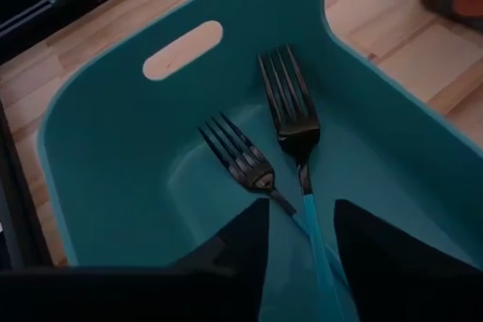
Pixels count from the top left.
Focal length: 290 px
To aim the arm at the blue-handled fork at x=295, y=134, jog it 0.001 meters to the left and 0.017 meters up.
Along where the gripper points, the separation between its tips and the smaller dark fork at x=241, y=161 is 0.066 meters.
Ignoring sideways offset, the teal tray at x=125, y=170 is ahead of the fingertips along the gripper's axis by 0.046 meters.
